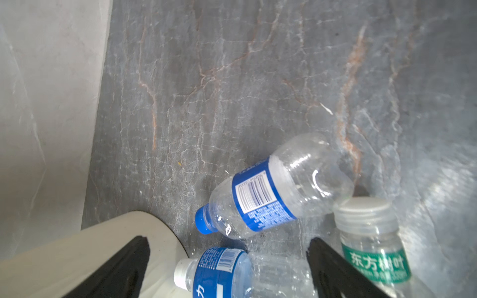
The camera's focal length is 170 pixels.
The white-capped bottle seen at (226,273) is the destination. Which way should the green-labelled bottle seen at (371,245) be pushed: left or right?
A) right
B) left
B)

Should the gripper move up or down in the image if it needs to get closer to the green-labelled bottle seen at (371,245)?
A) down
B) up
A)

